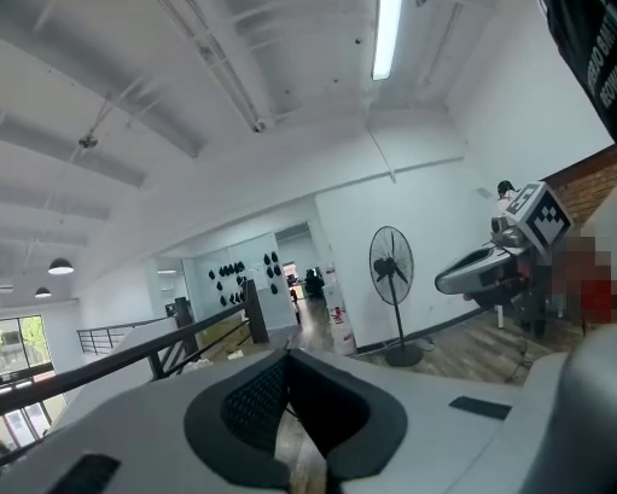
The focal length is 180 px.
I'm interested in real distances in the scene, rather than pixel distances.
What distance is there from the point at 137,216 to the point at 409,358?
16.089 ft

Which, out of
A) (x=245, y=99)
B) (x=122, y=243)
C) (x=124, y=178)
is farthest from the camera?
(x=122, y=243)

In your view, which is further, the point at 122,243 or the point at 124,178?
the point at 122,243

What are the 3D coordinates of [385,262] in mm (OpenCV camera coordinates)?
(778, 150, 1791)

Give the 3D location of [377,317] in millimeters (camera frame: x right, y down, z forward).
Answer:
(876, 861, 2150)

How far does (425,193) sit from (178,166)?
390.6 centimetres

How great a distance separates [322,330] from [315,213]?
2.569 metres

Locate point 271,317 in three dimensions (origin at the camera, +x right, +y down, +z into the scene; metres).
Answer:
(-0.895, 1.718, 4.191)

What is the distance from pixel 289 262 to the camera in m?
6.955

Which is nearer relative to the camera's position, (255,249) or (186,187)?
(186,187)

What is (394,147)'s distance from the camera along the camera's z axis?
225.1 centimetres

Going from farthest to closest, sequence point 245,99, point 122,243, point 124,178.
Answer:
point 122,243, point 124,178, point 245,99

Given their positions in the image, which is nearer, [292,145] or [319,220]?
[292,145]

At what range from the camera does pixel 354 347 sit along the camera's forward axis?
2.203 m

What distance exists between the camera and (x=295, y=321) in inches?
162.72

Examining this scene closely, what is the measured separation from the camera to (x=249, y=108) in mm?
1975

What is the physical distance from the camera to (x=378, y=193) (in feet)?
7.411

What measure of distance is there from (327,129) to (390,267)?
6.577 feet

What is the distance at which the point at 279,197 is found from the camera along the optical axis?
2.345 meters

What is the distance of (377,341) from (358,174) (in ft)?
6.981

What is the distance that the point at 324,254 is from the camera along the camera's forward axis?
4109 millimetres

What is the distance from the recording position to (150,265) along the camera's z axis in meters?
2.960

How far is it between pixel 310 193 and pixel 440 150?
1954 mm
